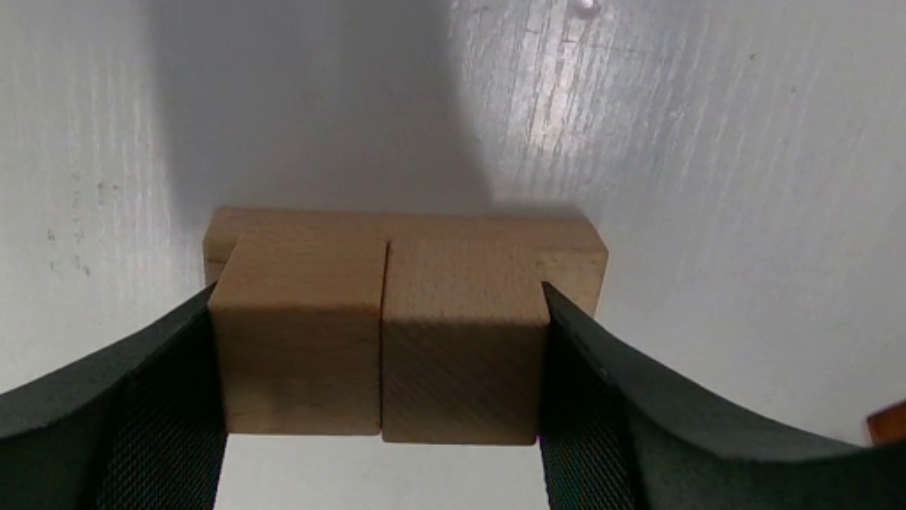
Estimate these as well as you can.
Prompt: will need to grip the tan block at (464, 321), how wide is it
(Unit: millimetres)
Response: 28 mm

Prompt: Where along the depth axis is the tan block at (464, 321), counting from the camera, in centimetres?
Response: 12.1 cm

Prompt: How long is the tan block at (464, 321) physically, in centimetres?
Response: 4.0 cm

